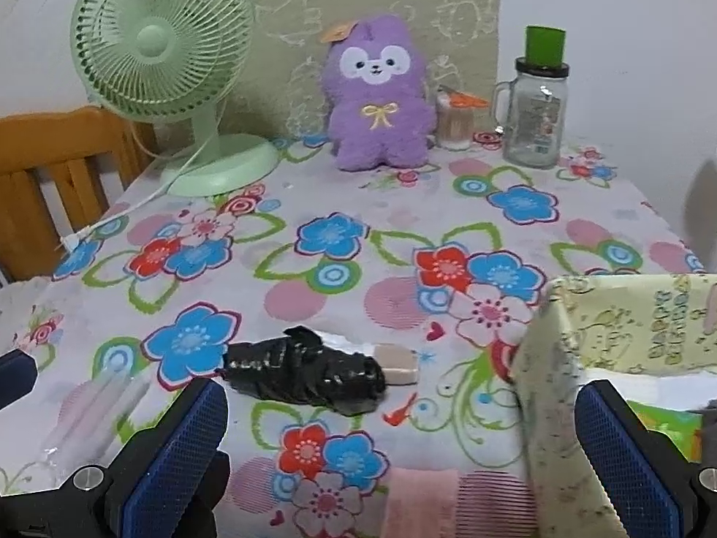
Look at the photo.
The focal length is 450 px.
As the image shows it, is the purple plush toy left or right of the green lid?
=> left
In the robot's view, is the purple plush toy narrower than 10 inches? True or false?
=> true
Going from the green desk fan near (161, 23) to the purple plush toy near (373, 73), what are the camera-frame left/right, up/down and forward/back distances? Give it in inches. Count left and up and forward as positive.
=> [-8.2, -0.1, 6.9]
